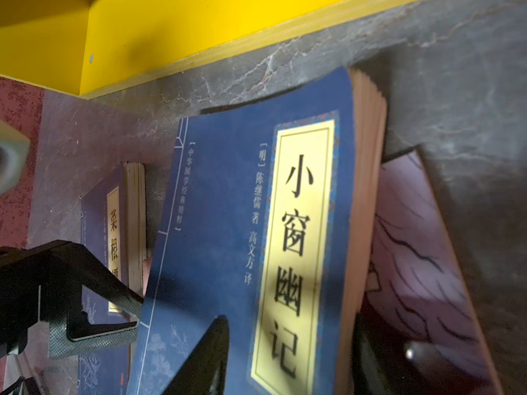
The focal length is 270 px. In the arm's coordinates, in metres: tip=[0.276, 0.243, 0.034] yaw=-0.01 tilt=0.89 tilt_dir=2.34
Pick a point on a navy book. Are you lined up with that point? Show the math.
Navy book: at (264, 240)
Spot straight below the gripper: (282, 333)
Offset right in the image ≈ -0.010 m
Offset up in the image ≈ 0.030 m
Image right, in the arm's axes = (cos(yaw), sin(yaw)) = (cos(-0.01), sin(-0.01)) = (1.000, -0.010)
Image up, in the arm's axes = (-sin(yaw), cos(yaw)) = (0.010, 1.000)
Move = offset right · image right + offset up · image up = -0.010 · (1.000, -0.010) + 0.030 · (0.010, 1.000) = (-0.010, 0.030) m
Target = tip + move = (0.276, 0.243) + (-0.010, 0.030) = (0.266, 0.273) m
Length of the move = √((-0.010)² + 0.030²) = 0.032 m
Lined up (within 0.02 m)? 0.032 ≥ 0.02, so no
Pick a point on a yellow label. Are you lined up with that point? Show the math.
Yellow label: at (299, 208)
Spot straight below the gripper: (282, 333)
Offset right in the image ≈ 0.008 m
Offset up in the image ≈ 0.041 m
Image right, in the arm's axes = (cos(yaw), sin(yaw)) = (cos(-0.01), sin(-0.01)) = (1.000, -0.010)
Image up, in the arm's axes = (-sin(yaw), cos(yaw)) = (0.010, 1.000)
Move = offset right · image right + offset up · image up = 0.008 · (1.000, -0.010) + 0.041 · (0.010, 1.000) = (0.008, 0.041) m
Target = tip + move = (0.276, 0.243) + (0.008, 0.041) = (0.284, 0.284) m
Length of the move = √(0.008² + 0.041²) = 0.042 m
Lined up (within 0.02 m)? 0.042 ≥ 0.02, so no
